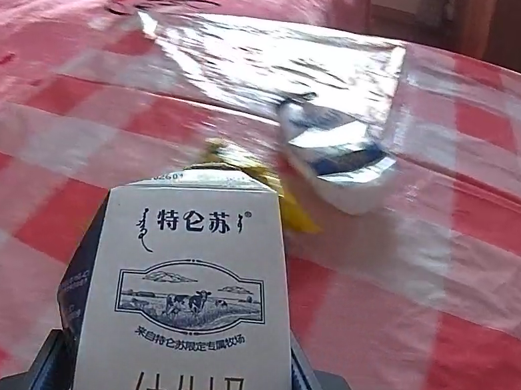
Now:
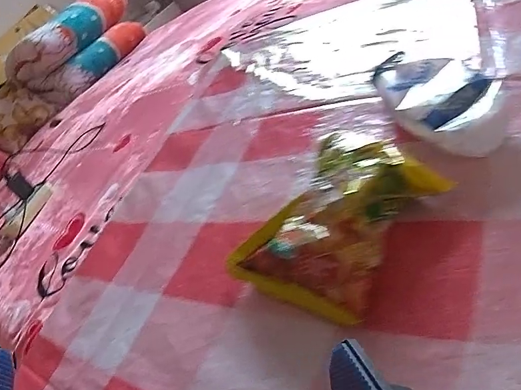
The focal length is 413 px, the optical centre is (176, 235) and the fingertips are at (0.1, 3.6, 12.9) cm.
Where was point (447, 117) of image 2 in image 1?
[334, 169]
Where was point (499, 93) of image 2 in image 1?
[390, 168]
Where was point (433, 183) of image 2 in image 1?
[299, 221]
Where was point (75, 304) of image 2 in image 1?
out of view
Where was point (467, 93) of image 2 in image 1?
[360, 156]
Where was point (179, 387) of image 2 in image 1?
[11, 334]
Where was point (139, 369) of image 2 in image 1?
out of view
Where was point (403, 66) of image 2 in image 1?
[311, 106]
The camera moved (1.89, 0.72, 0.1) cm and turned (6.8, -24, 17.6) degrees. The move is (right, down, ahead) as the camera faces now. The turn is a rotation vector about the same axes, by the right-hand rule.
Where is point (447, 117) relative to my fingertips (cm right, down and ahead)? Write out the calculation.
Match in image 1: (334, 169)
Lens distortion: too large to triangulate
Depth ≈ 15.8 cm
Right of the camera ≈ 12.8 cm
Down from the camera ≈ -5.6 cm
Offset = (right, down, depth) - fingertips = (12.8, -5.6, 15.8) - (0.1, 3.6, 12.9) = (12.7, -9.2, 2.9) cm
Is that point where the fingertips would close? no
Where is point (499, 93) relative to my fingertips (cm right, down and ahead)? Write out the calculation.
Match in image 1: (390, 168)
Lens distortion: too large to triangulate
Depth ≈ 14.4 cm
Right of the camera ≈ 15.6 cm
Down from the camera ≈ -6.9 cm
Offset = (right, down, depth) - fingertips = (15.6, -6.9, 14.4) - (0.1, 3.6, 12.9) = (15.5, -10.5, 1.5) cm
Is that point where the fingertips would close? no
